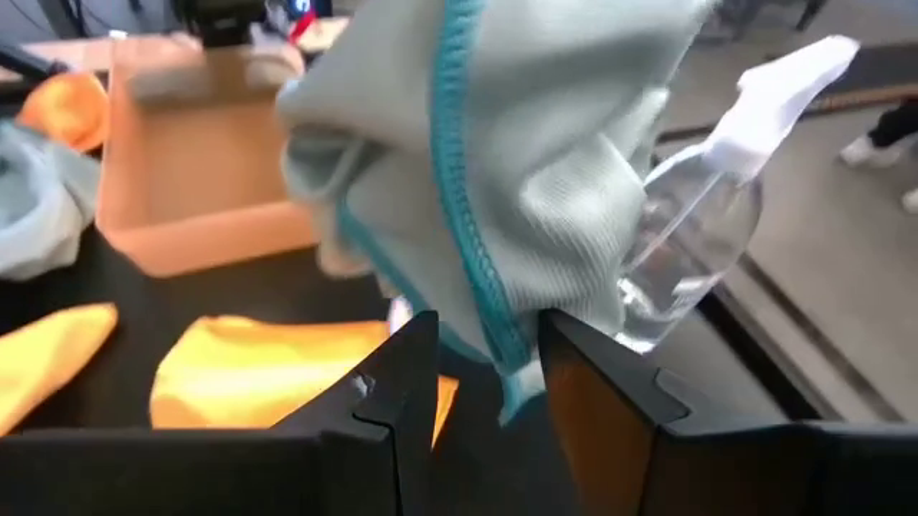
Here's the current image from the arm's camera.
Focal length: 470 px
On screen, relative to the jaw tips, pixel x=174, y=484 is lower.
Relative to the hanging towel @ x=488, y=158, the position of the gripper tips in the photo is lower.
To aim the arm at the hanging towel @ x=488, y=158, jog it 0 cm left and 4 cm up.
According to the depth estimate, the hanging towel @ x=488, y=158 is 10 cm from the camera.
